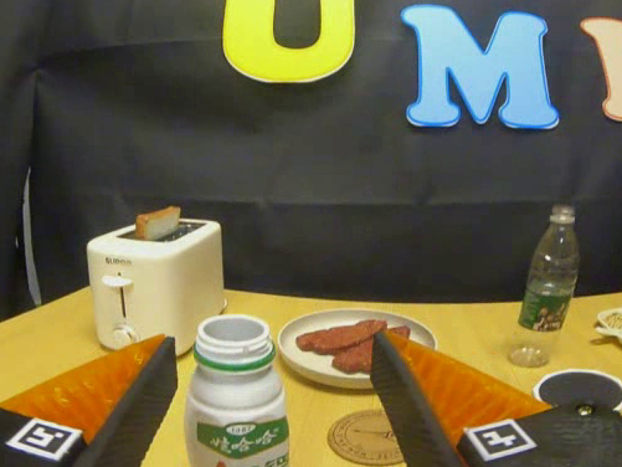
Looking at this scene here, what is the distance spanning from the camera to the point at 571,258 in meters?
0.414

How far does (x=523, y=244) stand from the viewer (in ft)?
2.462

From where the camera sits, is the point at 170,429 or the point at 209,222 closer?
the point at 170,429

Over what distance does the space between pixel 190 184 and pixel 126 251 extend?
0.398 metres

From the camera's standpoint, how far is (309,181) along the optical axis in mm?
769

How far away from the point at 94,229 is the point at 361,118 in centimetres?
64.8

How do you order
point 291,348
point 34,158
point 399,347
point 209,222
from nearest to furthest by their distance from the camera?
point 399,347, point 291,348, point 209,222, point 34,158

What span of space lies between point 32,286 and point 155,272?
2.463 ft

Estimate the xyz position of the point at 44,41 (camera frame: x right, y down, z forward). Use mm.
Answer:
(-667, -526, 744)

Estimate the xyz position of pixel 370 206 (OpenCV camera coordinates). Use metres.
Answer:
(0.113, -0.056, 0.765)

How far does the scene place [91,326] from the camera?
54.0 centimetres

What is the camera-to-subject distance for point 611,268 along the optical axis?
738mm

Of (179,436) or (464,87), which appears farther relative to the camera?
(464,87)

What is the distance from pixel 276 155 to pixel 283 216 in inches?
5.34

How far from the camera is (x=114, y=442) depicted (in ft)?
0.271

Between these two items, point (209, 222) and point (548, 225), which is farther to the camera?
point (548, 225)

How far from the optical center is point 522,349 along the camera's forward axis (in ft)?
1.431

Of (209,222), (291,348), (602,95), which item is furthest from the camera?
(602,95)

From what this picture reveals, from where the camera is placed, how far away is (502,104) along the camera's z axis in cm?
72.0

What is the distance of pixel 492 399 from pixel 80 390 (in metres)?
0.121

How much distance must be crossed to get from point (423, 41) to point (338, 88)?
0.710 feet

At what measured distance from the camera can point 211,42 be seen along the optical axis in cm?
73.6

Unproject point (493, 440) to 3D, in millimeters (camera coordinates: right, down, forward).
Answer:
(42, 56, 75)
